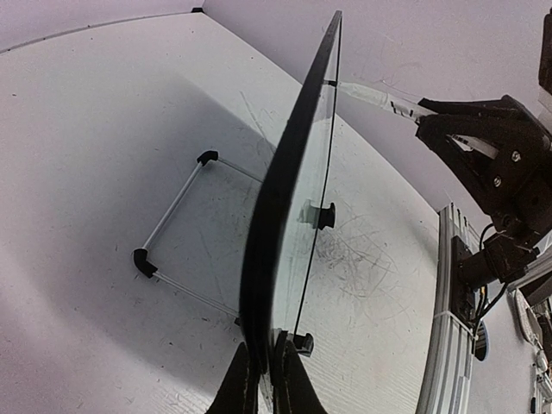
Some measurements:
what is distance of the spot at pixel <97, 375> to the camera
159 mm

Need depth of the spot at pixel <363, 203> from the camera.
436 mm

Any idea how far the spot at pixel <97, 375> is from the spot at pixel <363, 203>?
403 mm

